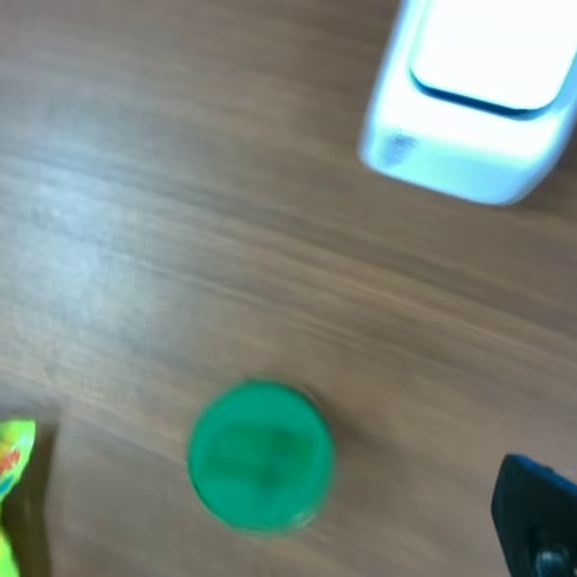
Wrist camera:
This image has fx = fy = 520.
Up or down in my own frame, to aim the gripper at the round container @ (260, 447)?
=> Down.
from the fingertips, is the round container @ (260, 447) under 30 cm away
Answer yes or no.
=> Yes.
